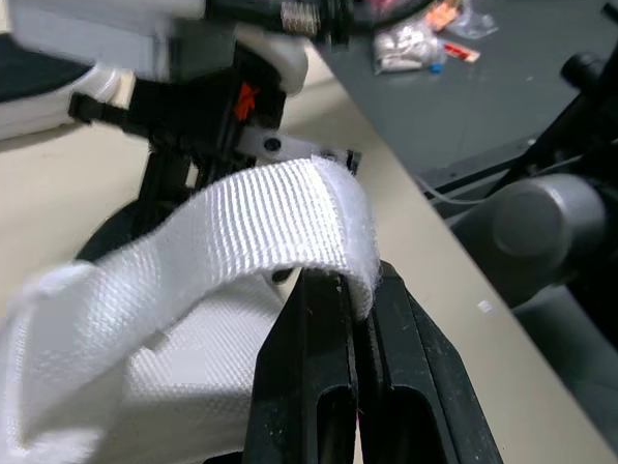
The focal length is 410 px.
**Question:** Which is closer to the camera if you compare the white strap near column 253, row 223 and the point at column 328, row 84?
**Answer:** Between the white strap near column 253, row 223 and the point at column 328, row 84, the lens is nearest to the white strap near column 253, row 223.

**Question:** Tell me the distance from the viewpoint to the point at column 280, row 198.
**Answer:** The point at column 280, row 198 is at a depth of 6.5 cm.

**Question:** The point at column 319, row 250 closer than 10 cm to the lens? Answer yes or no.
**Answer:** Yes

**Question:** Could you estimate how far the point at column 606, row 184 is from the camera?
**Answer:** The distance from the camera to the point at column 606, row 184 is 34.8 cm.

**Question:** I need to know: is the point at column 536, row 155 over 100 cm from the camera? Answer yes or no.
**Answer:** No

